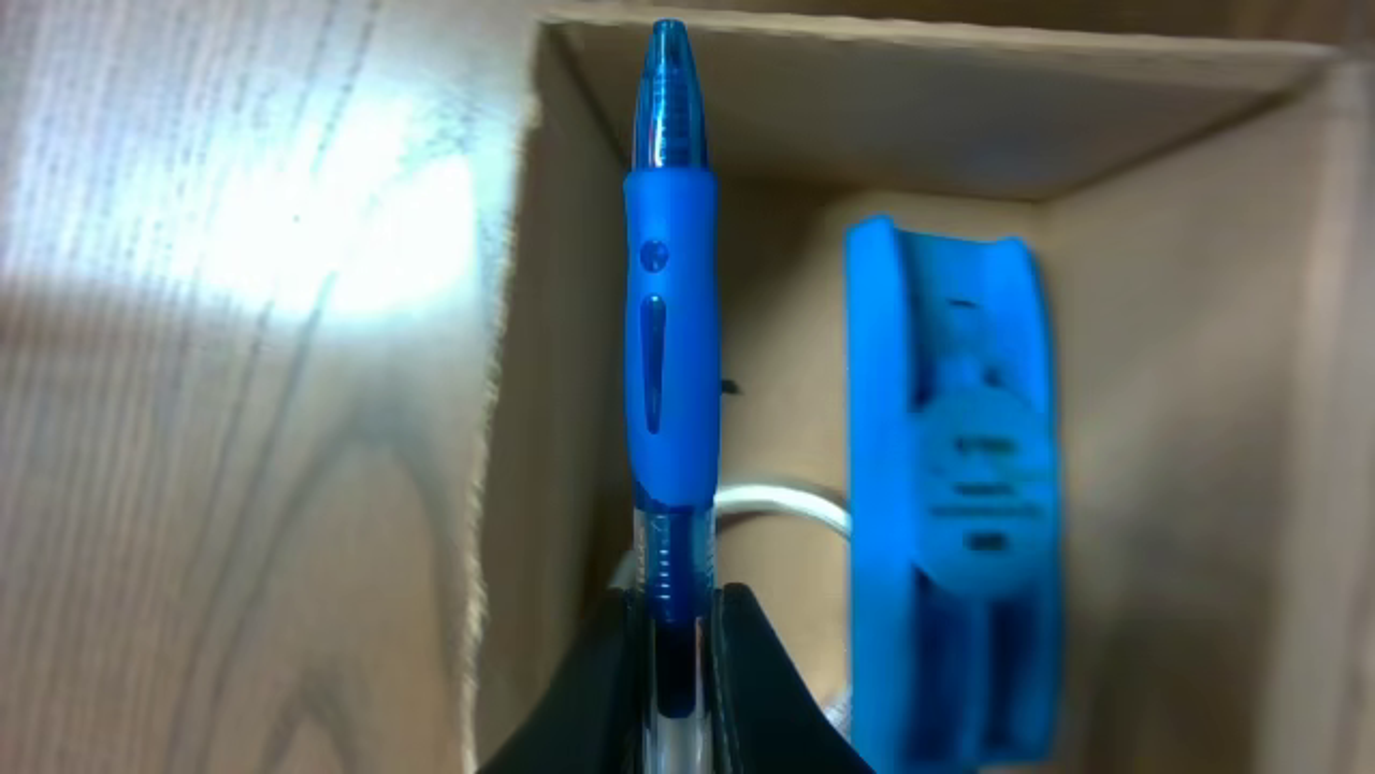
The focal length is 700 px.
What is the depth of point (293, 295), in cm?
22.8
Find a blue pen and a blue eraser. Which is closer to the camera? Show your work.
Blue pen: pixel (671, 181), depth ≈ 8.1 cm
Blue eraser: pixel (957, 611), depth ≈ 17.5 cm
Compare the depths: 8.1 < 17.5
Closer: blue pen
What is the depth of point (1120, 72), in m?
0.117
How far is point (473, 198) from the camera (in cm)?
22.4
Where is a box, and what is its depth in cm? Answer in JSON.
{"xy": [1163, 153], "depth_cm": 15.0}
